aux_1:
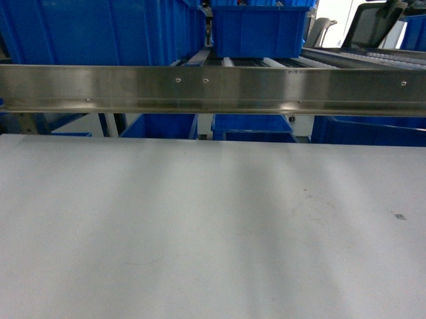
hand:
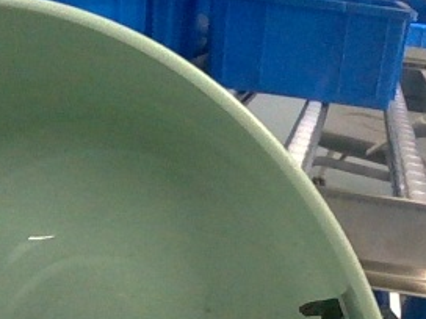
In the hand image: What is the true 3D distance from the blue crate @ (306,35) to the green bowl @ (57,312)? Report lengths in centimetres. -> approximately 95 cm
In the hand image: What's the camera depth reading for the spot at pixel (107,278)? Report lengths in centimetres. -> approximately 12 cm
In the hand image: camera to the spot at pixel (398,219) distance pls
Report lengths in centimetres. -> approximately 58 cm
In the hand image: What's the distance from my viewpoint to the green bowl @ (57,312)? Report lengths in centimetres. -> approximately 12 cm
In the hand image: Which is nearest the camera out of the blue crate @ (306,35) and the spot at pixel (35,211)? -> the spot at pixel (35,211)
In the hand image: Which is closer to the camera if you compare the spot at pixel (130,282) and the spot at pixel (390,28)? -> the spot at pixel (130,282)
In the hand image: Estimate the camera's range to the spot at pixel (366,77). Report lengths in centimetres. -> approximately 103 cm
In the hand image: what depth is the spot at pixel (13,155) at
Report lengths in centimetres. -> approximately 12 cm
